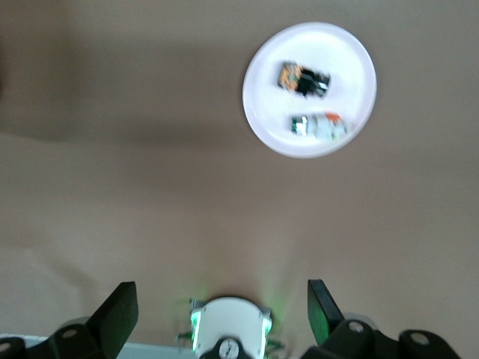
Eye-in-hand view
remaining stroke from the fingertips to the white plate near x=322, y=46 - 0.24 m.
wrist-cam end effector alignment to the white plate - Right: 0.12 m, up: 0.21 m.
